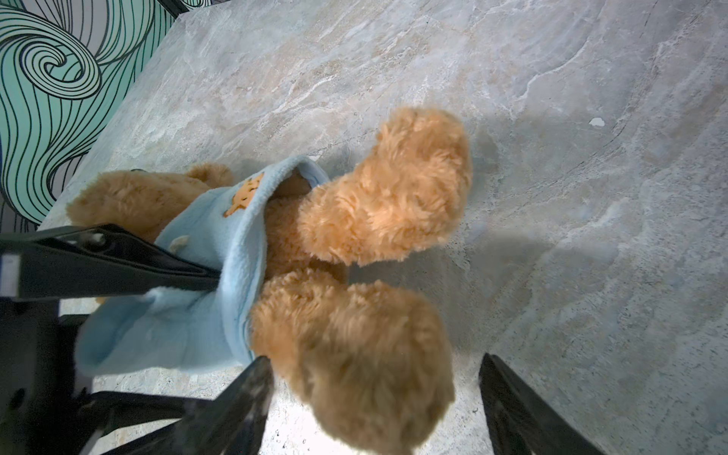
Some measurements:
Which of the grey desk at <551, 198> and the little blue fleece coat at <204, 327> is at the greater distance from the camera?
the grey desk
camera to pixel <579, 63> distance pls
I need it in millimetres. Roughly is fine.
approximately 205 millimetres
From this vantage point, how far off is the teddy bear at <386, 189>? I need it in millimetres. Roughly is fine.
approximately 113 millimetres
